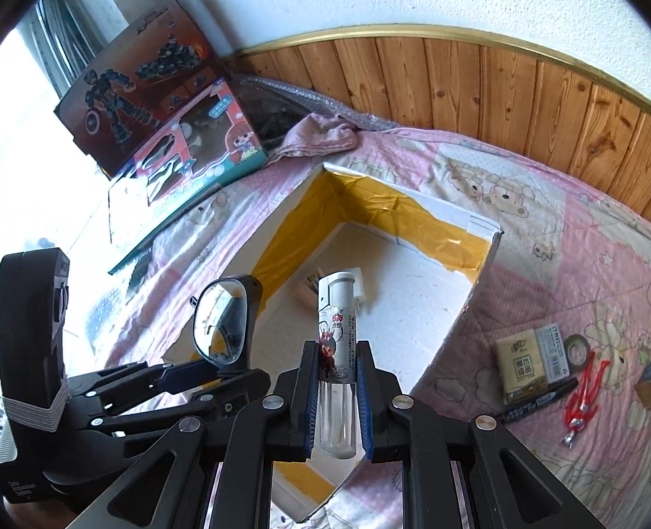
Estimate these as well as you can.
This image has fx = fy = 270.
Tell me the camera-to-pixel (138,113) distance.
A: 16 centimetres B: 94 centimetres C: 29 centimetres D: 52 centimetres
D
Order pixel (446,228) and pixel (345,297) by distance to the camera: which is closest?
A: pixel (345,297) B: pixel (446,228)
A
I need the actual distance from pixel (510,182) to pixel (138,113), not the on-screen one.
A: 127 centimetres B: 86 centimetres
B
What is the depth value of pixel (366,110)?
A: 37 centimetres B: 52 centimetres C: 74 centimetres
B
